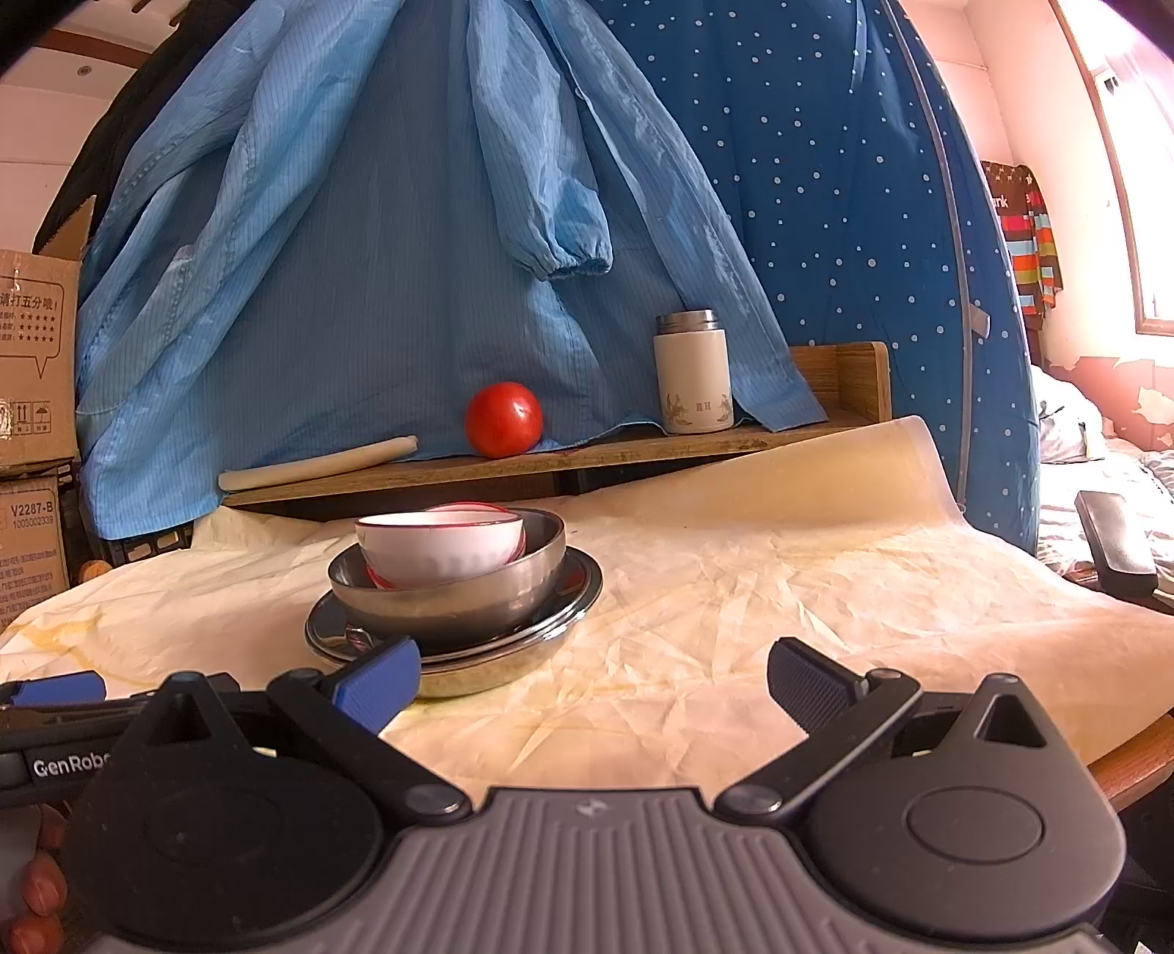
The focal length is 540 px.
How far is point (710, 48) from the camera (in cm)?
40.1
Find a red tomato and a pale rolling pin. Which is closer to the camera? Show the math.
Red tomato: pixel (503, 419), depth ≈ 46.4 cm
Pale rolling pin: pixel (356, 459), depth ≈ 51.8 cm
Compare the depths: 46.4 < 51.8
Closer: red tomato
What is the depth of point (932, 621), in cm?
22.9
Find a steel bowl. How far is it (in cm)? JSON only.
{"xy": [446, 617], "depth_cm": 22.7}
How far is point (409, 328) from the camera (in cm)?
52.1
